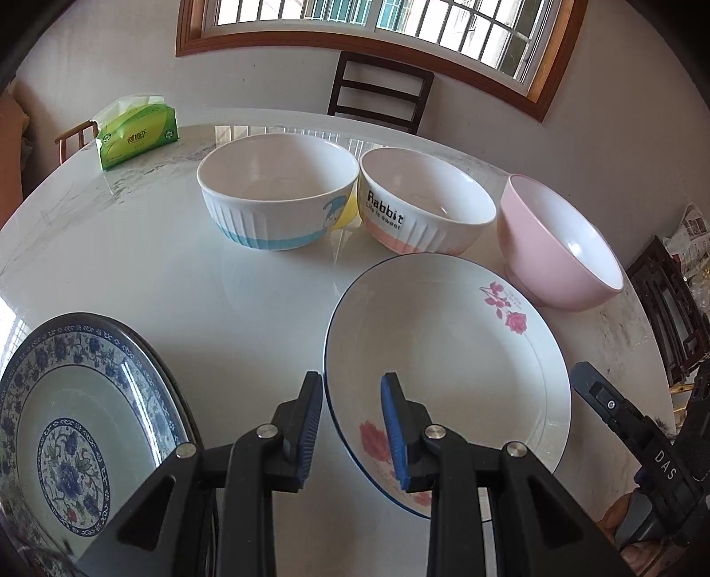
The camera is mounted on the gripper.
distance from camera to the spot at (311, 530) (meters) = 0.099
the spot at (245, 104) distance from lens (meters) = 0.794
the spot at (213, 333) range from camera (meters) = 0.150
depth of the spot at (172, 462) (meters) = 0.056
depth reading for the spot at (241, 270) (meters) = 0.181
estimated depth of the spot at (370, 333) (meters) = 0.157
